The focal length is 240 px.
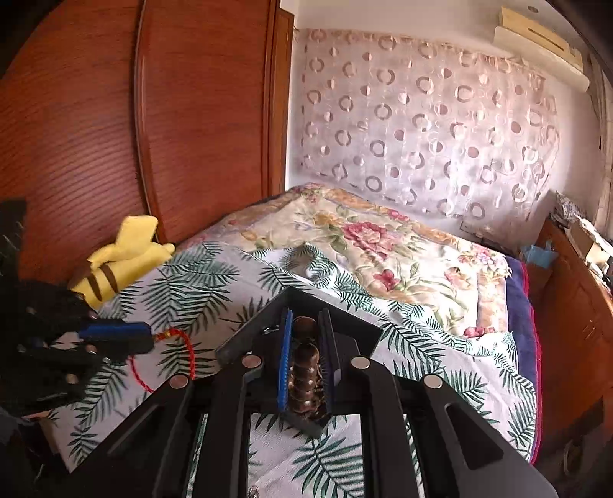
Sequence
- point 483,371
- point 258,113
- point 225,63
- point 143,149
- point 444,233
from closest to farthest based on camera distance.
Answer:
point 483,371 → point 143,149 → point 225,63 → point 258,113 → point 444,233

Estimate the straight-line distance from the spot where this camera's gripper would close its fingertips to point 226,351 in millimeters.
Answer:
134

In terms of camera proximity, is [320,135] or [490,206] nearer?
[490,206]

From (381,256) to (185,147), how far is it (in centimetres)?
93.6

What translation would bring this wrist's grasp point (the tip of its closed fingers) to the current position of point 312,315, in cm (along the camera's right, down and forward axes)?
(0.8, 3.3, 15.3)

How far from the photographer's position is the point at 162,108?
2.046 feet

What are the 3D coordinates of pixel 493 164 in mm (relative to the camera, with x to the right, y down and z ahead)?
(1450, -730, 1275)

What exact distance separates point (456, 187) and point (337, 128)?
1139mm

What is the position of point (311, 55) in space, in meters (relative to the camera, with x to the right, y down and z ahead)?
(0.059, -1.842, 1.548)

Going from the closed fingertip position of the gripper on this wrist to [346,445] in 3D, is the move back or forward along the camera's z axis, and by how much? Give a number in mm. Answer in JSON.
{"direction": "forward", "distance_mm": 53}

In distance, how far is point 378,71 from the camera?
4.554 feet

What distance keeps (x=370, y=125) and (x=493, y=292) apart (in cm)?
158.1

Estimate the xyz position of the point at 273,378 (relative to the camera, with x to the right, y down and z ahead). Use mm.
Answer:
(-11, 42, 75)

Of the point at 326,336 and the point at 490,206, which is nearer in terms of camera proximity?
the point at 326,336

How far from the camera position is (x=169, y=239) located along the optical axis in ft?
2.98

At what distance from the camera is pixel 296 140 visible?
210.8 cm

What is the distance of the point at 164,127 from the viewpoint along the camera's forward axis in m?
0.67

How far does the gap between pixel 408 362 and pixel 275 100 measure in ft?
4.52

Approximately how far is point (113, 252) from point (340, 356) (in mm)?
669

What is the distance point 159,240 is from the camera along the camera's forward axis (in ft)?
2.83

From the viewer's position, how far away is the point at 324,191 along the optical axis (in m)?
1.39

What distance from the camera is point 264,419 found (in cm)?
20.5

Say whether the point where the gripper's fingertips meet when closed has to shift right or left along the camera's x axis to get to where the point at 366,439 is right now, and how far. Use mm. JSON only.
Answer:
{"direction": "right", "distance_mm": 16}

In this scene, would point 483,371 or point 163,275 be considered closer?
point 483,371

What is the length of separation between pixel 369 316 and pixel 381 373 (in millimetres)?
265

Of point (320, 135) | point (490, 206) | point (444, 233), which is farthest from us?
point (320, 135)

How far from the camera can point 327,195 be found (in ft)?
4.45
